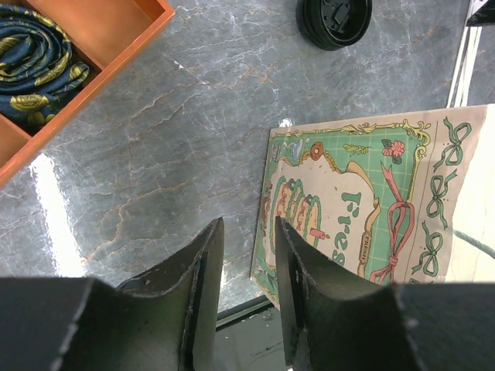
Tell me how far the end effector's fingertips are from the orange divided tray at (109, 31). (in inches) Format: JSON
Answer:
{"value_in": 10.8}
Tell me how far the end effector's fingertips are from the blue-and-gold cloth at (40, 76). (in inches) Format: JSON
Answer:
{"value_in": 8.5}
